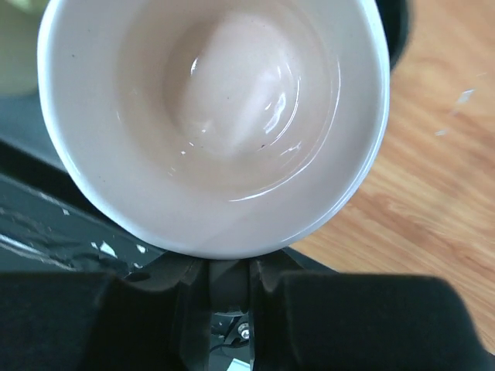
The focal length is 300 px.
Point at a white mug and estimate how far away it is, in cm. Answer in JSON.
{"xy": [219, 125], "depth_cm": 14.2}
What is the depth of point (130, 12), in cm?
9.2
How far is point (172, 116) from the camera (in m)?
0.13
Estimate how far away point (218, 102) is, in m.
0.14
